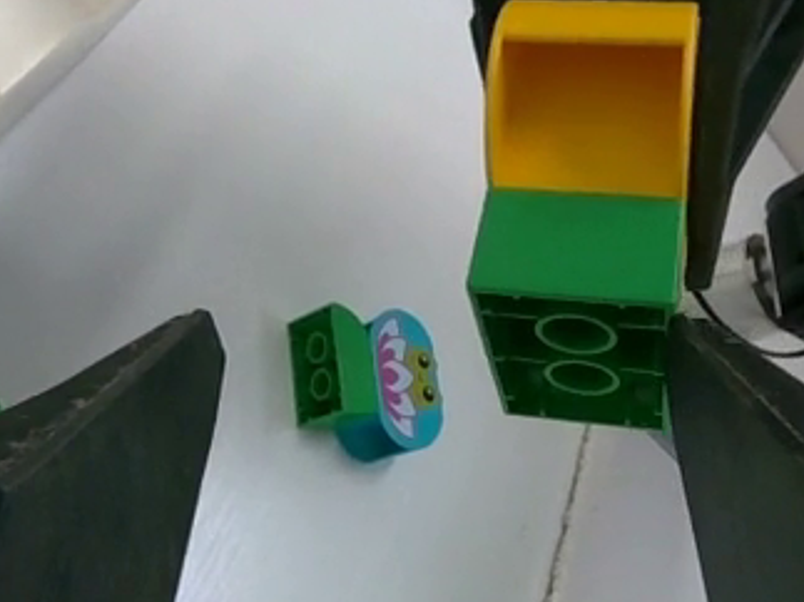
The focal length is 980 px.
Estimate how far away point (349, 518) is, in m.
0.419
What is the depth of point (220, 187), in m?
0.432
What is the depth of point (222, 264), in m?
0.418
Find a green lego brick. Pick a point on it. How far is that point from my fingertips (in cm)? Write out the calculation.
Where the fingertips would meet: at (438, 339), depth ≈ 14.9 cm
Green lego brick: at (332, 364), depth ≈ 41.2 cm
Forward = object depth - fingertip depth = 41.2 - 14.9 = 26.3 cm
Right of the fingertips ≈ -5.7 cm
Down from the fingertips ≈ 4.4 cm
Distance = √(forward² + right² + down²) = √(26.3² + (-5.7)² + 4.4²) = 27.3 cm
